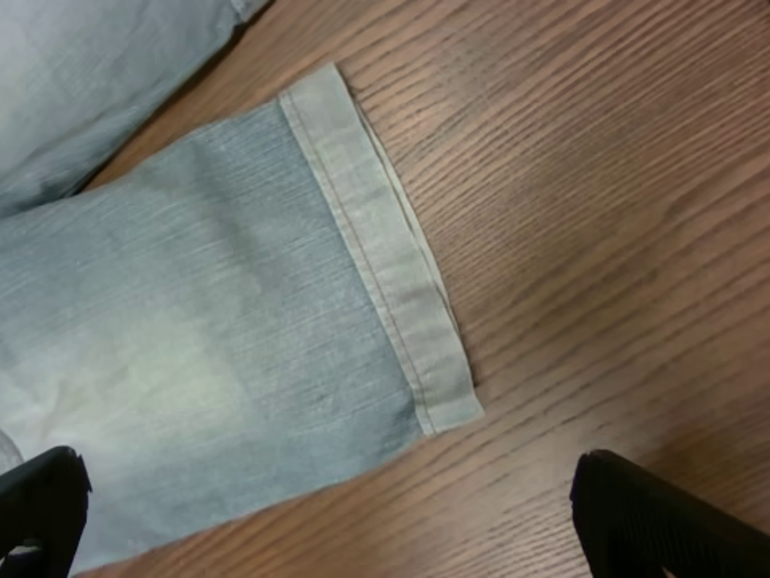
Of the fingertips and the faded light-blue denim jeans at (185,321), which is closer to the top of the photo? the faded light-blue denim jeans at (185,321)
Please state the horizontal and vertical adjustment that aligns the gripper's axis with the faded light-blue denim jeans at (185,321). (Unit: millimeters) 90 mm left, 82 mm down
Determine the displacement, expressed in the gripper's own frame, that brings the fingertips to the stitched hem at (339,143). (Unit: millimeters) 4 mm right, 25 mm up, 217 mm forward
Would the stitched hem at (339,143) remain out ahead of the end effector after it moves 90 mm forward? yes
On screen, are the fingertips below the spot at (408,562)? no
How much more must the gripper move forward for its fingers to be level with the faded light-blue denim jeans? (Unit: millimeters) about 211 mm
